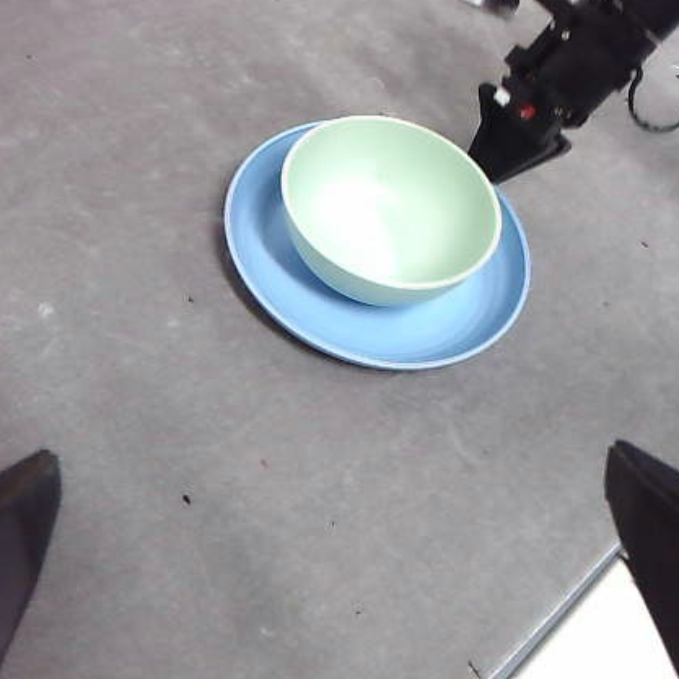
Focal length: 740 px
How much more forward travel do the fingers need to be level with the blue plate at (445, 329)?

31.7 centimetres

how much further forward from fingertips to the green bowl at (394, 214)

39.7 centimetres

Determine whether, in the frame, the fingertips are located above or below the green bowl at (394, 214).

below

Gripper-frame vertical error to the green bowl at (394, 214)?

6.1 centimetres down

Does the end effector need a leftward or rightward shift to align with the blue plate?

right

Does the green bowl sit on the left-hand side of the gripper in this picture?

no

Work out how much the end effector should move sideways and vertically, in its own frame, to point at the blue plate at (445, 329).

6.7 centimetres to the right, 11.4 centimetres down

